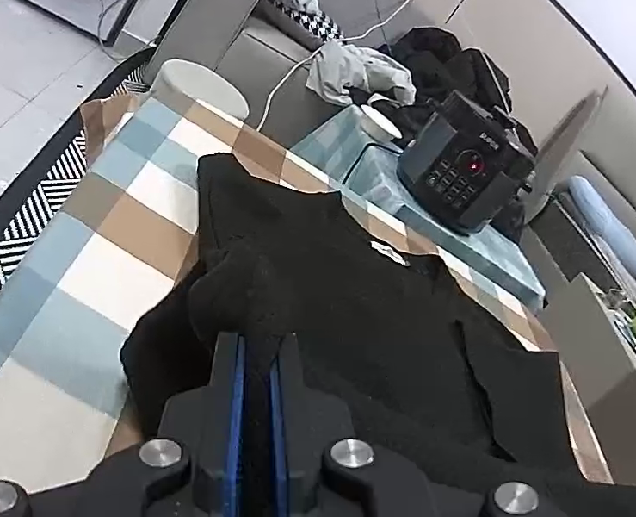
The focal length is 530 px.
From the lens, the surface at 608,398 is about ninety-seven centimetres away.
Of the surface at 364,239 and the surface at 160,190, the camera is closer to the surface at 160,190.
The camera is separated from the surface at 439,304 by sixty-five centimetres.
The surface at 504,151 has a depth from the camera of one hundred eighteen centimetres.
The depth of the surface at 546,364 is sixty-nine centimetres.
